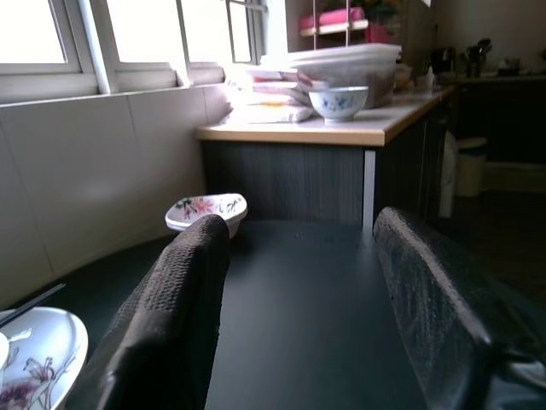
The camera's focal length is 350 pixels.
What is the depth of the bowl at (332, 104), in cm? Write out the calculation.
True size ≈ 9.7 cm
Edges: (313, 106), (364, 103)
Size in the image = sqrt((364 - 313)^2 + (106 - 103)^2) = 51 px
Distance from the camera = focal length * true size / size in the image = 350 * 9.7 / 51 = 66.6 cm
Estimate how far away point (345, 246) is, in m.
0.55
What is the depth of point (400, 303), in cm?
8.3
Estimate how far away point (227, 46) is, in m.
0.92
